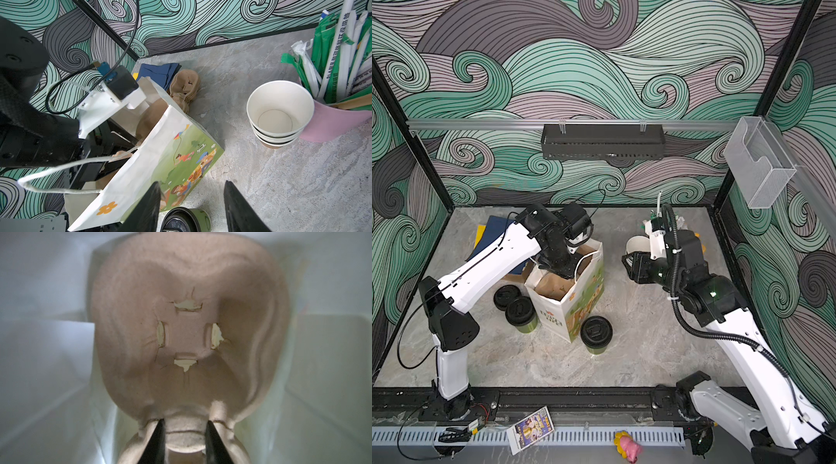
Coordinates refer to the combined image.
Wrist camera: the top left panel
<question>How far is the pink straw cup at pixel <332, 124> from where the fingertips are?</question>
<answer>10.6 inches</answer>
